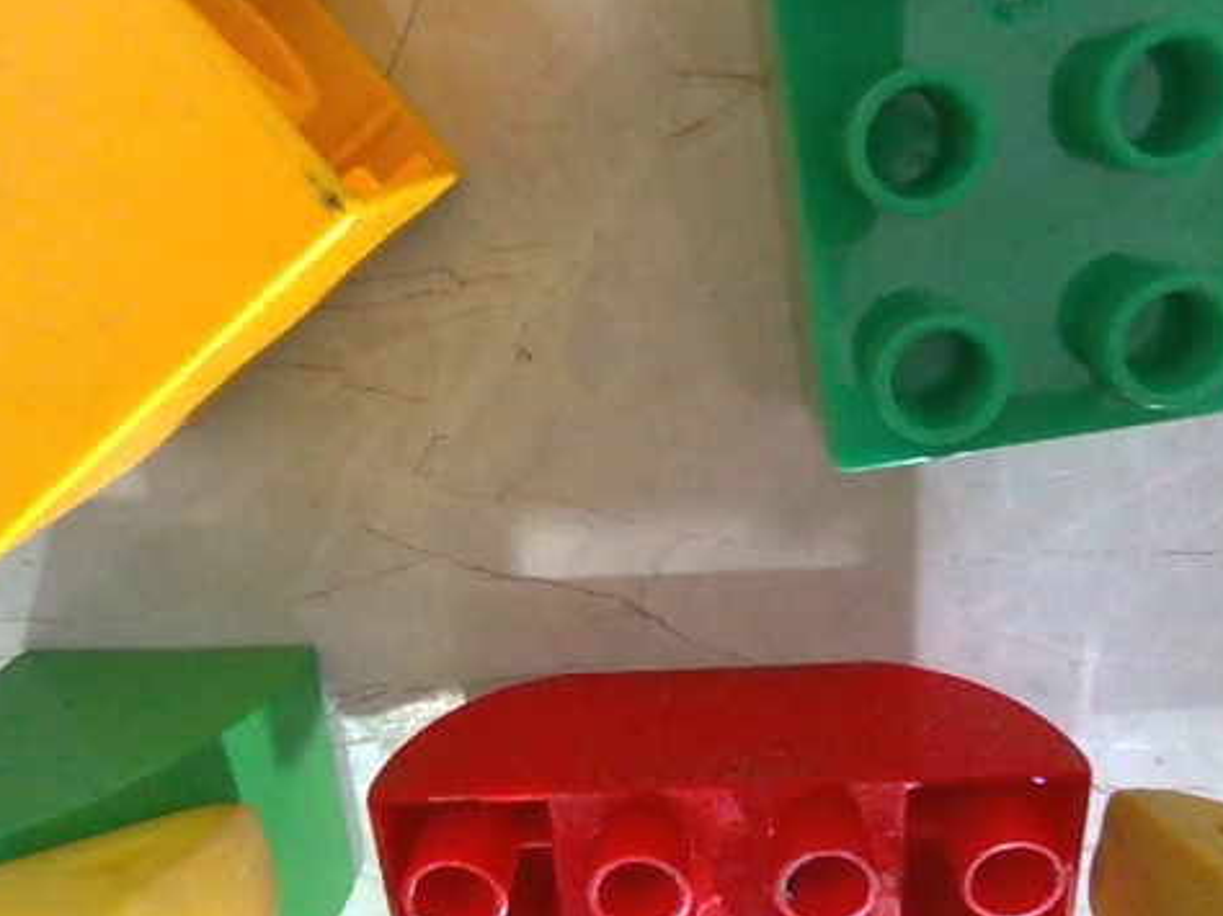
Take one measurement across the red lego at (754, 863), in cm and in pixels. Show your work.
True span ~ 6.1 cm
Edge pixels: (385, 875), (1079, 853)
Span in pixels = sqrt((1079 - 385)**2 + (875 - 853)**2) = 694 px
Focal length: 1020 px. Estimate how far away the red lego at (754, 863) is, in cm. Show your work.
Depth = focal length * true span / span in pixels = 1020 * 6.1 / 694 = 9.0 cm
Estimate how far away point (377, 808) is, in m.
0.089
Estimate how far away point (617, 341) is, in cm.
9.4
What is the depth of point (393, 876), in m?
0.090
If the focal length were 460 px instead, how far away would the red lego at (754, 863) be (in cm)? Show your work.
Depth = focal length * true span / span in pixels = 460 * 6.1 / 694 = 4.0 cm
